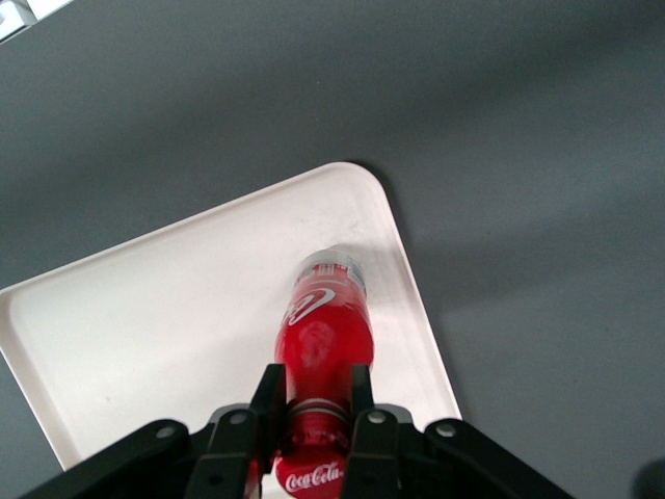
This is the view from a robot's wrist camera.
I need to know which is nearer the camera, the bottle at (322, 332) or the tray at (157, 312).
The bottle
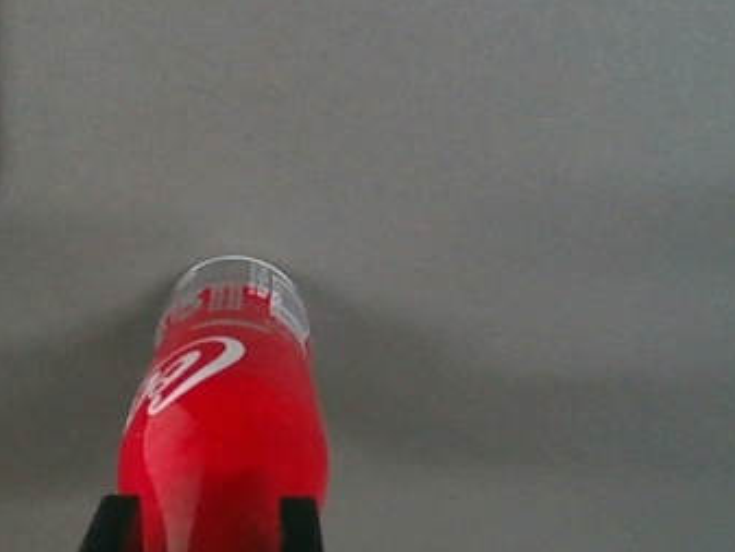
I need to know which is nearer the camera, the surface at (688, 367) or the coke bottle at (223, 420).
The coke bottle at (223, 420)
